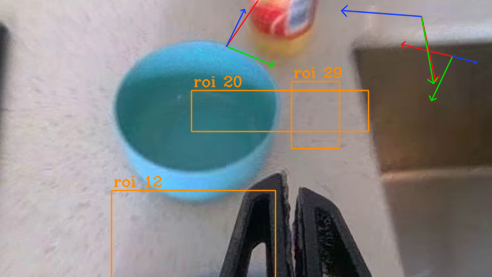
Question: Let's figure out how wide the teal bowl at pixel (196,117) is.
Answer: Close to 11.2 cm.

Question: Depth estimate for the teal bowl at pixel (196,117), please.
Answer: Depth: 44.6 cm.

